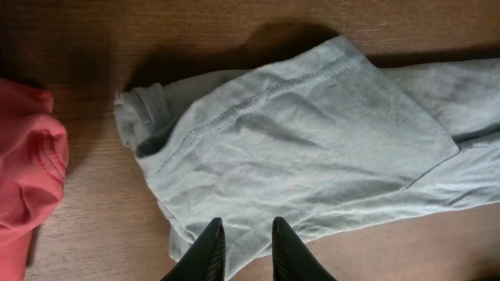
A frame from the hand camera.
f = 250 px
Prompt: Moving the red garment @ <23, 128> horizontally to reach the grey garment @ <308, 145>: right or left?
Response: right

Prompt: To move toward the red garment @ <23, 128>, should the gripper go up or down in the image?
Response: up

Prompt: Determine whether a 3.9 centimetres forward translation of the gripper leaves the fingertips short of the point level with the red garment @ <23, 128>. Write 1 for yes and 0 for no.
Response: 0

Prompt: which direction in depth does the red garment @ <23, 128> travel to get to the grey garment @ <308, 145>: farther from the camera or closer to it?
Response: farther

